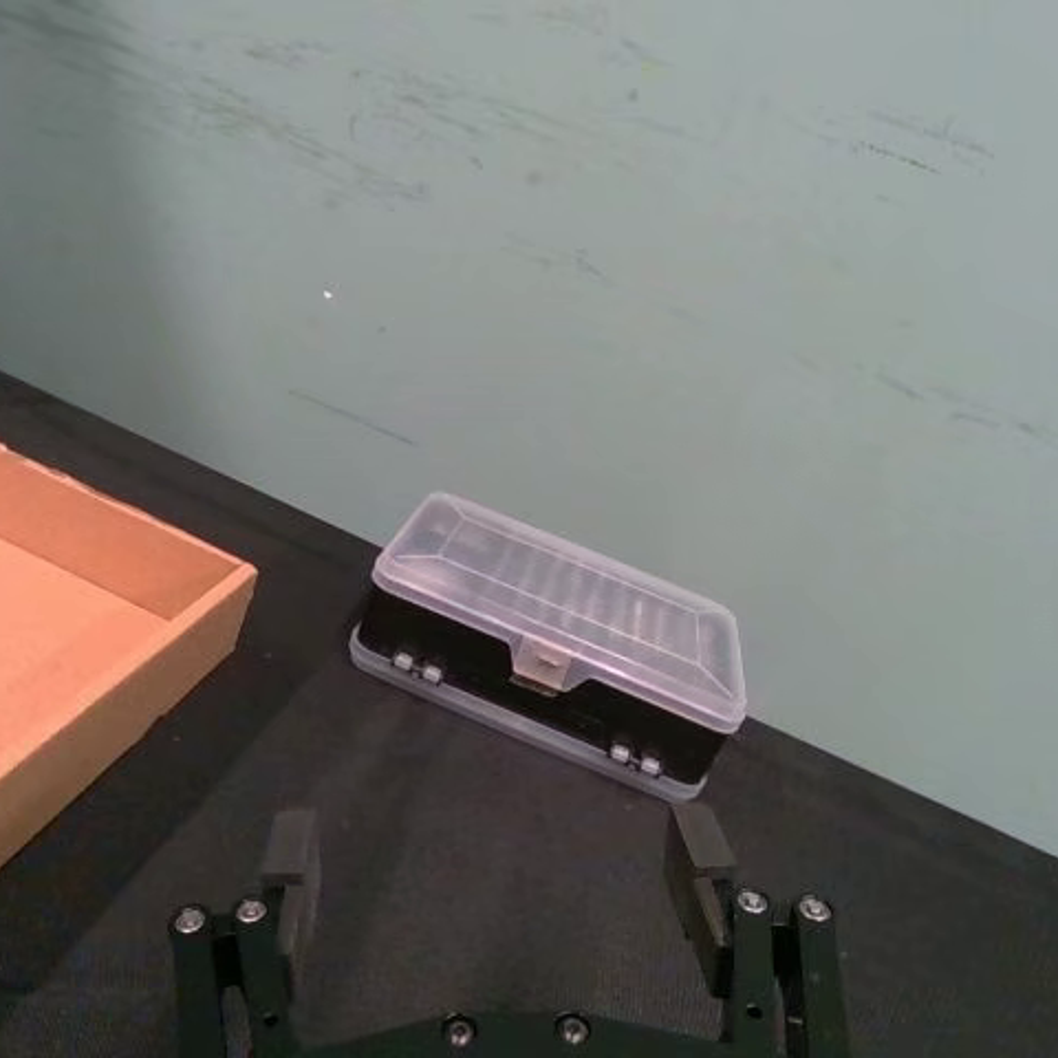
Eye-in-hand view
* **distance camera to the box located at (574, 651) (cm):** 33.3
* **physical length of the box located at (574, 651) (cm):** 15.1
